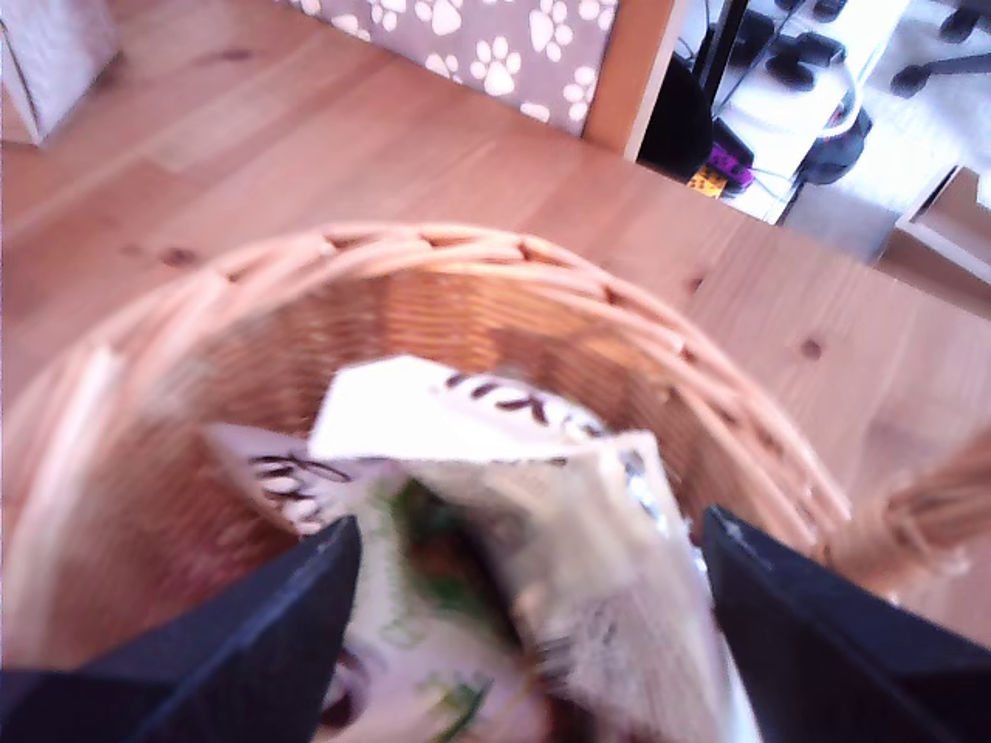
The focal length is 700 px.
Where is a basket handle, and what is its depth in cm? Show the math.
Pixel: (906, 537)
Edge pixels: (900, 486), (952, 572)
Span in the image = √((952 − 900)² + (572 − 486)²) = 100 px
Real span ≈ 1.9 cm
Distance from the camera = focal length × real span ÷ span in the image = 700 × 1.9 ÷ 100 = 13.3 cm
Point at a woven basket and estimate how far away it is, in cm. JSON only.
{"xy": [126, 522], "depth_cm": 15.5}
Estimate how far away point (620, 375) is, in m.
0.19
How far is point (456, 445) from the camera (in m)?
0.16
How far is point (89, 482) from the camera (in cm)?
14.0
